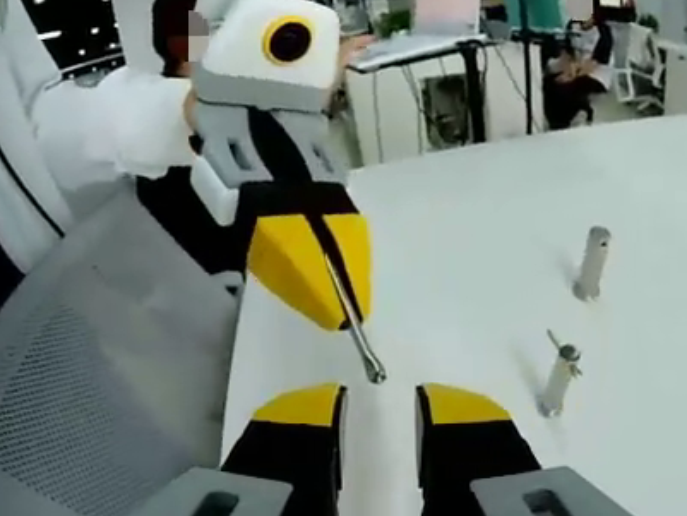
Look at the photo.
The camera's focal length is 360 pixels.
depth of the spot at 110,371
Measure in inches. 8.8
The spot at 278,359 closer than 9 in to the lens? No.
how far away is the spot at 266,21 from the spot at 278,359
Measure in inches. 9.9
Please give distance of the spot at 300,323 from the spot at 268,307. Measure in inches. 1.8
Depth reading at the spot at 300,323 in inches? 13.0
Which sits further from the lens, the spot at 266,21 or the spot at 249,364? spot at 249,364
